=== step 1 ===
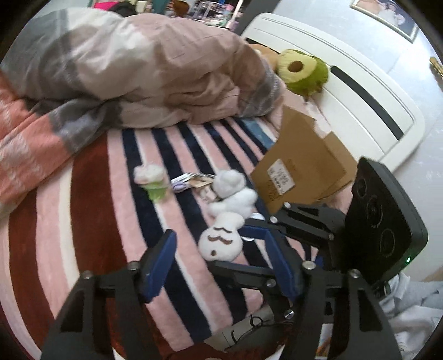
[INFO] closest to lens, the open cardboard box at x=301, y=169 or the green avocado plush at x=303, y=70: the open cardboard box
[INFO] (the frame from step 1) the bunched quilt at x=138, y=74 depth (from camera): 0.22 m
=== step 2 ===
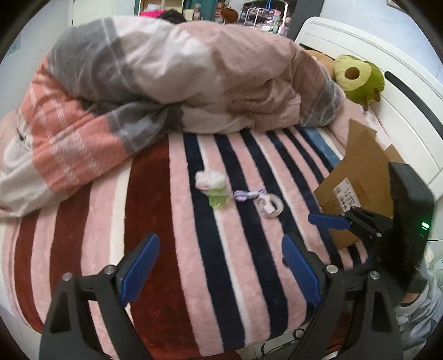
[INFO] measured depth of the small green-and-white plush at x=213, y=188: 0.26 m
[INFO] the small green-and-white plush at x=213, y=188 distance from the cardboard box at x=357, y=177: 0.24 m
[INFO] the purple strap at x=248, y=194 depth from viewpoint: 0.27 m
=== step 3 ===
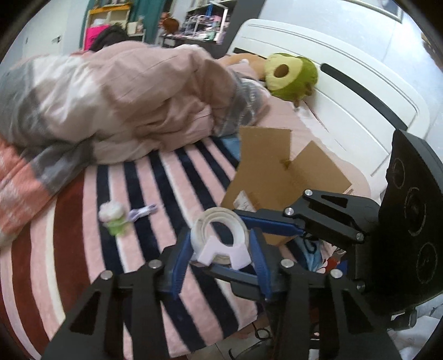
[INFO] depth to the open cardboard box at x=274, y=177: 0.20 m
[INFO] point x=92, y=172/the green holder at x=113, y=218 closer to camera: the green holder at x=113, y=218
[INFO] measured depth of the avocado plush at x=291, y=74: 0.57 m
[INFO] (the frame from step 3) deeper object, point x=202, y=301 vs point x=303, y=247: point x=303, y=247
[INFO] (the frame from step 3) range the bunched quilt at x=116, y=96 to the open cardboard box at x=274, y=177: 0.30 m
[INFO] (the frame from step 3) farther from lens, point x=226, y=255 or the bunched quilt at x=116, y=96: the bunched quilt at x=116, y=96
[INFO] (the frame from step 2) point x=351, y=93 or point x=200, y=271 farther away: point x=351, y=93
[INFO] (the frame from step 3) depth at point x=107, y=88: 0.22 m
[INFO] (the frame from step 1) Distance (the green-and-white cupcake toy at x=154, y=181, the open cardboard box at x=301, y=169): 0.24 m
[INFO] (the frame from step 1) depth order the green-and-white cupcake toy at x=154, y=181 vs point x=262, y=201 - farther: point x=262, y=201
